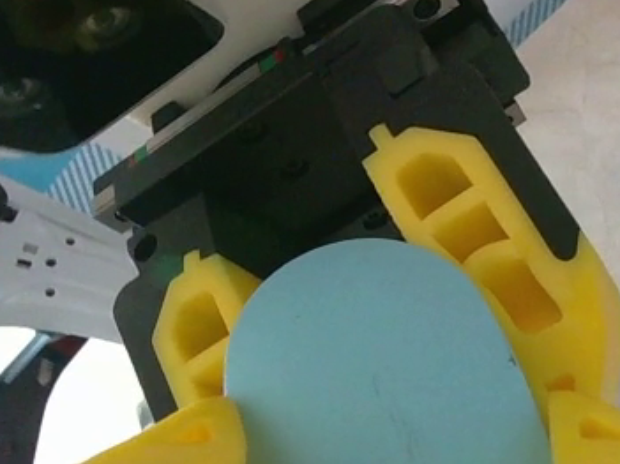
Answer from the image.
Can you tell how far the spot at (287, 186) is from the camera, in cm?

15.2

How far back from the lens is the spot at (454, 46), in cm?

14.6

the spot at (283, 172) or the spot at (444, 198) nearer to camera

spot at (444, 198)

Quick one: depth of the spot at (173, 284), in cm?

13.4

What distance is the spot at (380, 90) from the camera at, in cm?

12.3

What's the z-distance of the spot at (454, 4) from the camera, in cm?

13.9

